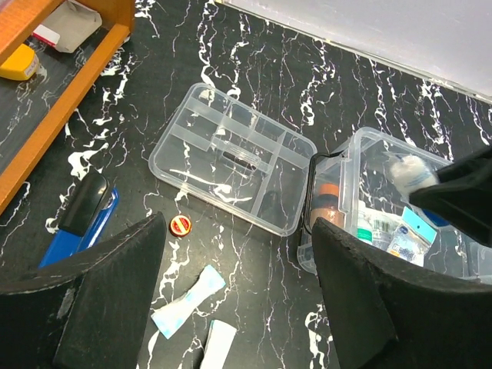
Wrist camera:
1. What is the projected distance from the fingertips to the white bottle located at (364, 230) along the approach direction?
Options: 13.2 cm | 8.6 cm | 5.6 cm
13.2 cm
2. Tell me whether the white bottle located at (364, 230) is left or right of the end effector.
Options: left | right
right
